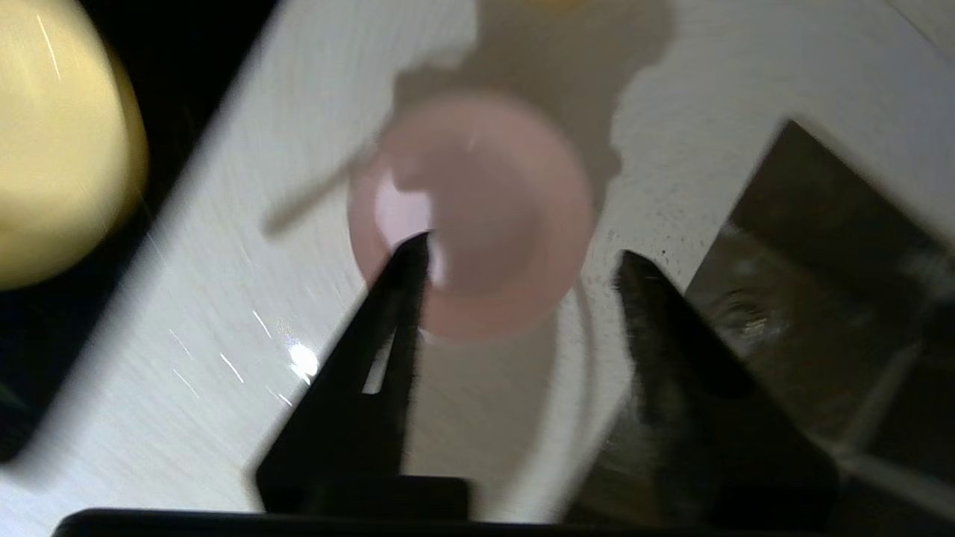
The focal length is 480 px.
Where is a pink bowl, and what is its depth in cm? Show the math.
Location: (478, 217)
Opposite edges: (376, 139), (570, 287)
Apparent span = sqrt((570 - 376)^2 + (287 - 139)^2) = 244 px
Physical span ≈ 13.9 cm
Depth = focal length * physical span / apparent span = 480 * 13.9 / 244 = 27.3 cm
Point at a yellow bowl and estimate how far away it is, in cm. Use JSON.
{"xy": [60, 149], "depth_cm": 22.8}
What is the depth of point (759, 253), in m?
0.34
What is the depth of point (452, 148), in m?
0.28
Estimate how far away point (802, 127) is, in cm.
33.5
